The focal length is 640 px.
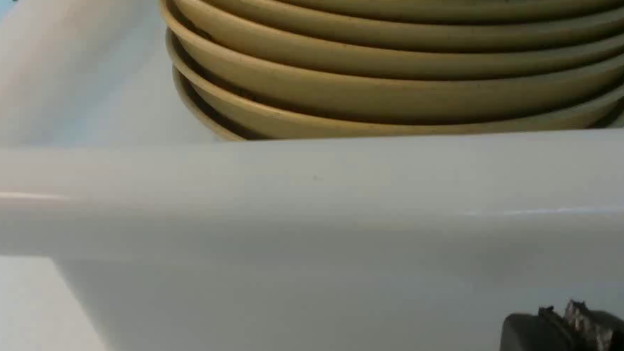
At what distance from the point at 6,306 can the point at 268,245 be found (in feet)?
0.744

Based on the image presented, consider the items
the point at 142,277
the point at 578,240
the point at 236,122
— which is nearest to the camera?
the point at 578,240

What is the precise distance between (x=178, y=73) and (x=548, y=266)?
16.5cm

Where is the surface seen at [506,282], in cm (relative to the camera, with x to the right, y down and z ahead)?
(3.9, 2.1, 12.7)

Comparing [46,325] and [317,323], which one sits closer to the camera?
[317,323]

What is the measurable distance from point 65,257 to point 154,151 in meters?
0.028

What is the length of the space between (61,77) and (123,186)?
89 mm

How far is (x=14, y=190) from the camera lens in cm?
12.8

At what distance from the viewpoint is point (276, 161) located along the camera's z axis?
130mm

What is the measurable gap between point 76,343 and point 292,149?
0.196 m

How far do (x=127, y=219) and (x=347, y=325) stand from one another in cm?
7.4

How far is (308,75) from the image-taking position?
0.666 ft

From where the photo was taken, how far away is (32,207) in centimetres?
12.5

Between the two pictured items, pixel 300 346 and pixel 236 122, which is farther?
pixel 236 122

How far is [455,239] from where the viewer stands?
0.118 metres

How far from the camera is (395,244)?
118mm

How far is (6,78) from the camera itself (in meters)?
0.178

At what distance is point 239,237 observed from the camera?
4.76 inches

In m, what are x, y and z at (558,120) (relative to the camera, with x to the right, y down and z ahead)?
(0.083, -0.018, 0.214)

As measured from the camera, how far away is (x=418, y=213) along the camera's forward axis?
0.389ft

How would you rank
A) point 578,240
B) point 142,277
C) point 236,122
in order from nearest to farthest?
point 578,240 < point 142,277 < point 236,122

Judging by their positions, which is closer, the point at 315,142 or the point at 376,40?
the point at 315,142

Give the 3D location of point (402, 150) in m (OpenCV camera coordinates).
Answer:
(0.019, -0.005, 0.131)
